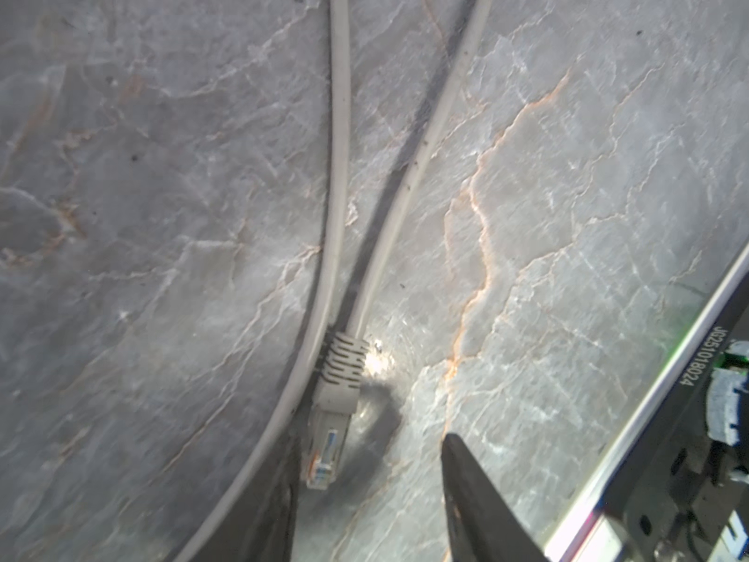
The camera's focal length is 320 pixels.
For the connector, the width is 0.5 inches.
